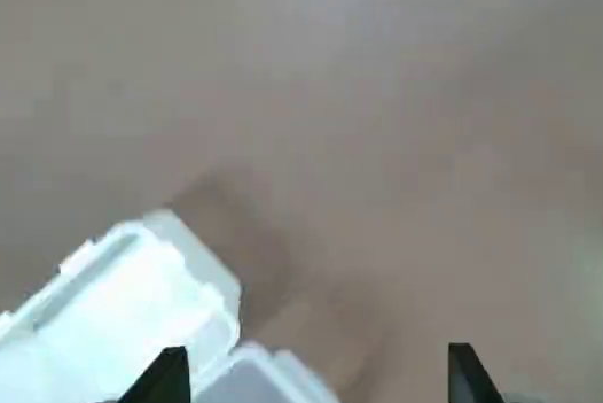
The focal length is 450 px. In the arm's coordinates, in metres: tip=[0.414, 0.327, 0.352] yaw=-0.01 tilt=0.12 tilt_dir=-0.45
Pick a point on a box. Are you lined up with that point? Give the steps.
Box: at (99, 322)
Where the gripper would land: (306, 190)
Offset right in the picture ≈ -0.233 m
Offset up in the picture ≈ -0.141 m
Picture right, in the arm's axes = (cos(yaw), sin(yaw)) = (cos(-0.01), sin(-0.01)) = (1.000, -0.010)
Picture up, in the arm's axes = (-sin(yaw), cos(yaw)) = (0.010, 1.000)
Move = offset right × picture right + offset up × picture up = -0.233 × (1.000, -0.010) + (-0.141) × (0.010, 1.000) = (-0.234, -0.139) m
Target = tip + move = (0.414, 0.327) + (-0.234, -0.139) = (0.180, 0.188) m
Length of the move = √((-0.234)² + (-0.139)²) = 0.272 m
Lined up (within 0.02 m)? 0.272 ≥ 0.02, so no
